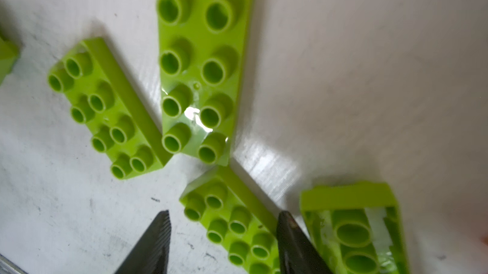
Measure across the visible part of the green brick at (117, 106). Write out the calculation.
Real span ≈ 3.0 cm
Endpoints: (86, 125), (136, 95)
Span in the image = √((136 - 86)² + (125 - 95)²) = 58 px
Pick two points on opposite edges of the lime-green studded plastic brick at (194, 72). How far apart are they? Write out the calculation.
Real span ≈ 3.0 cm
Endpoints: (160, 68), (241, 78)
Span in the image = √((241 - 160)² + (78 - 68)²) = 82 px
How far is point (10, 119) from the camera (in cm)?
13.4
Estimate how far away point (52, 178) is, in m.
0.148
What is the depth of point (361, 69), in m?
0.069
